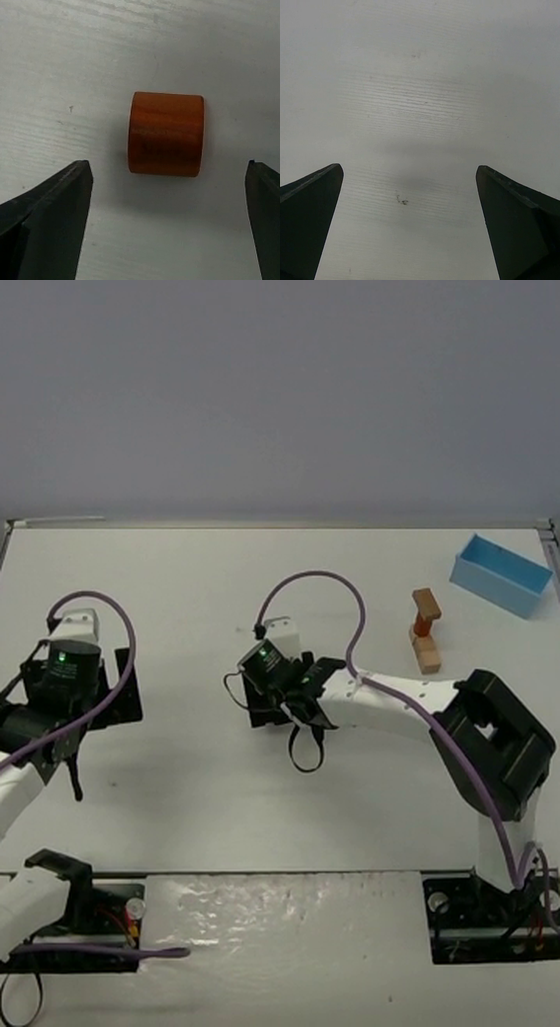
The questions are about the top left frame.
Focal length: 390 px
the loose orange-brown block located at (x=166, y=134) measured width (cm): 3.0
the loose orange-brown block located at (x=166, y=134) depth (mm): 156
